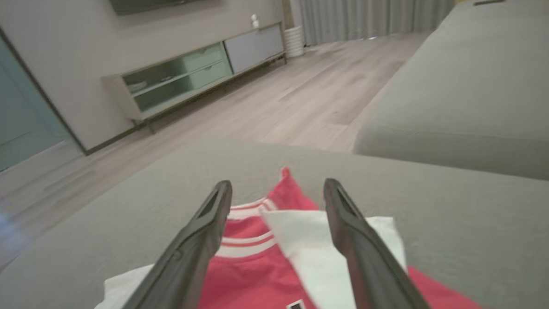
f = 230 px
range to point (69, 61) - 5.4 ft.
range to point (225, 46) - 7.4 ft.
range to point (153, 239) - 0.9 ft.
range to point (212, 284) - 0.6 ft.
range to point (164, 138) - 5.7 ft.
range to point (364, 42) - 10.0 ft.
